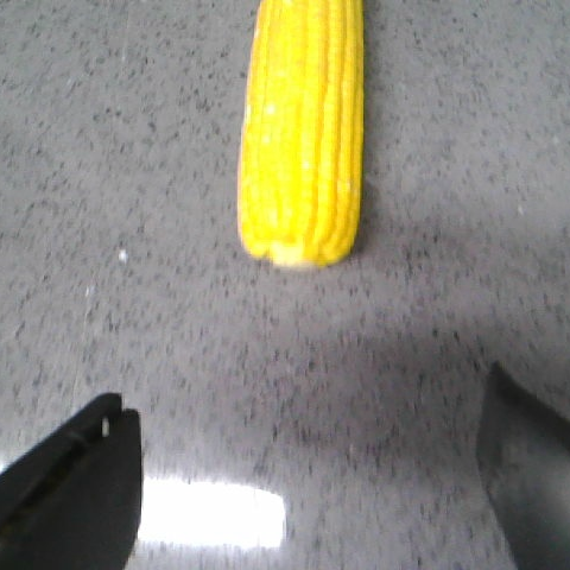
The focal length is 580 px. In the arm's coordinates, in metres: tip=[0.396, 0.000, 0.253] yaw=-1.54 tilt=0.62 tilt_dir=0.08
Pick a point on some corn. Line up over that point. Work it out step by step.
Corn: at (301, 165)
Spot straight below the gripper: (321, 430)
Gap right in the image ≈ -0.005 m
Gap up in the image ≈ 0.100 m
Image right, in the arm's axes = (cos(yaw), sin(yaw)) = (cos(-1.54), sin(-1.54)) = (0.031, -1.000)
Image up, in the arm's axes = (-sin(yaw), cos(yaw)) = (1.000, 0.031)
Move = gap right · image right + gap up · image up = -0.005 · (0.031, -1.000) + 0.100 · (1.000, 0.031) = (0.100, 0.008) m
Goal = tip + move = (0.396, 0.000) + (0.100, 0.008) = (0.496, 0.008) m
Distance to move = √(0.100² + 0.008²) = 0.100 m
Lined up already (within 0.02 m)? 0.100 ≥ 0.02, so no
